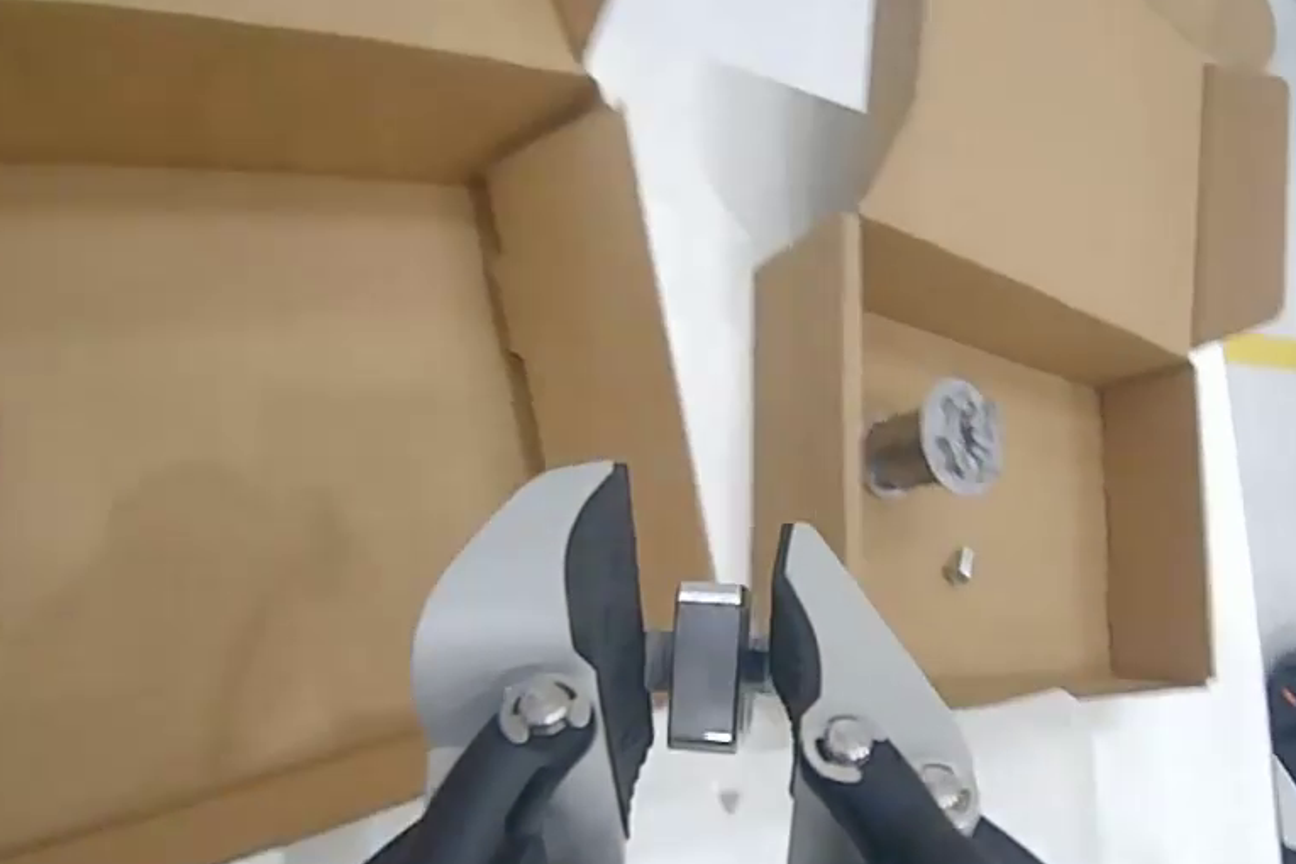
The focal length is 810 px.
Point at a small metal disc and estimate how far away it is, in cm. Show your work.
Location: (703, 675)
Edges: (706, 751), (716, 584)
Span in the image = √((716 − 706)² + (751 − 584)²) = 167 px
True span ≈ 2.6 cm
Depth = focal length × true span / span in the image = 810 × 2.6 / 167 = 12.6 cm
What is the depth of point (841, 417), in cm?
34.3
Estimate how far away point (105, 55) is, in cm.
21.8
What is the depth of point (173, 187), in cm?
27.0
